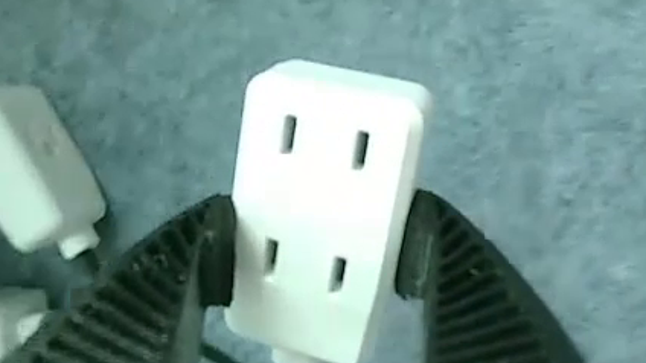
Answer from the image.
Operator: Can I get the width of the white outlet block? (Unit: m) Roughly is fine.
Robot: 0.03 metres.
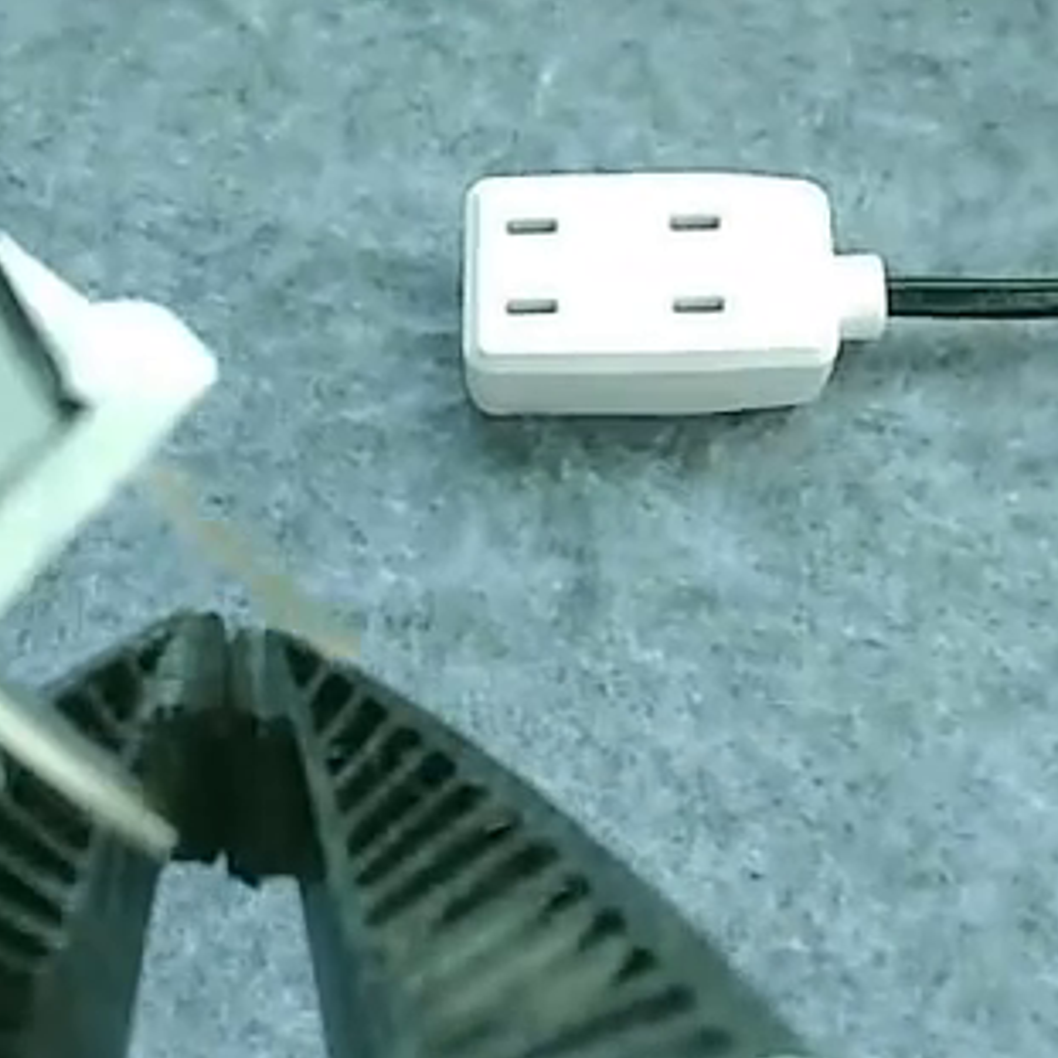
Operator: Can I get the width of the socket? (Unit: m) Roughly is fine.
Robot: 0.03 metres.
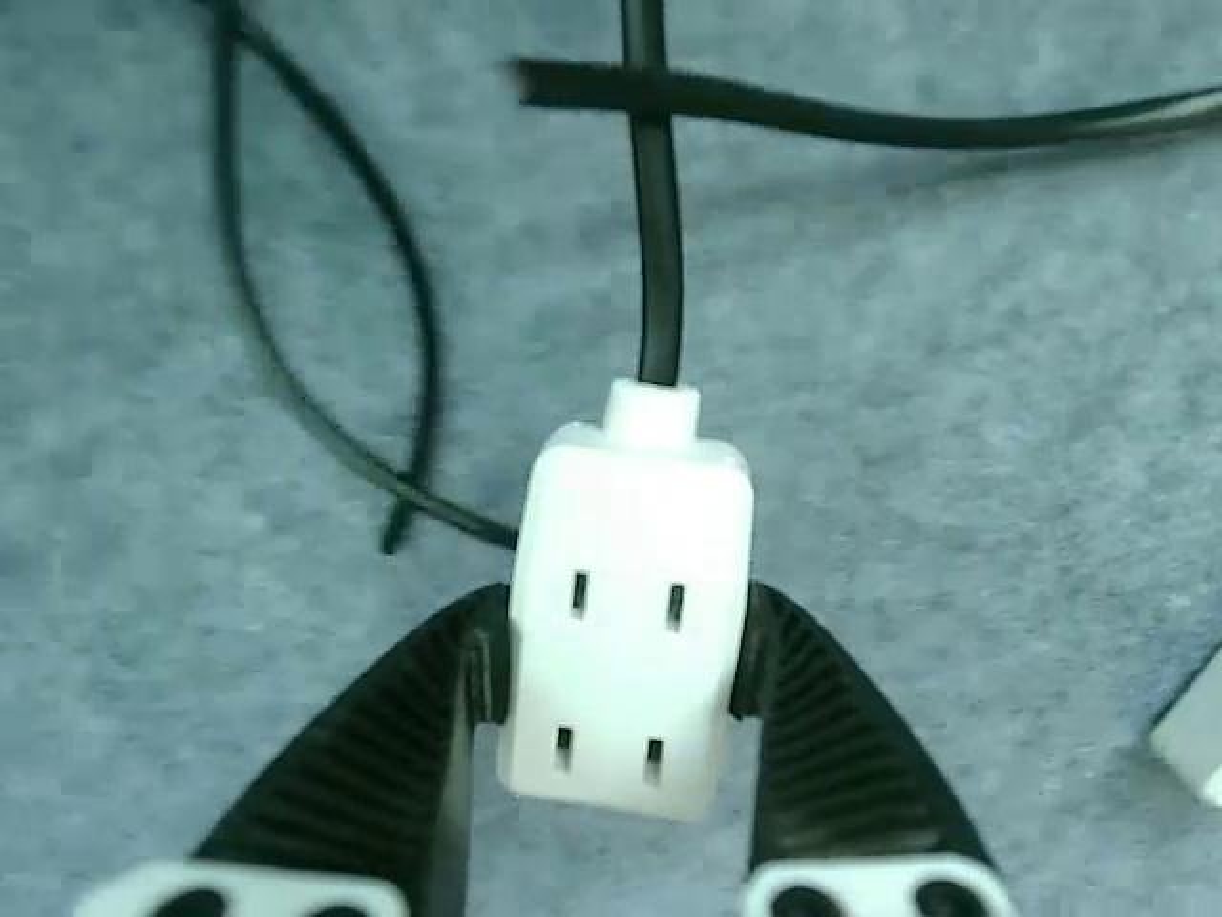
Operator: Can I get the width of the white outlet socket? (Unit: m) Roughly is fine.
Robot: 0.03 metres.
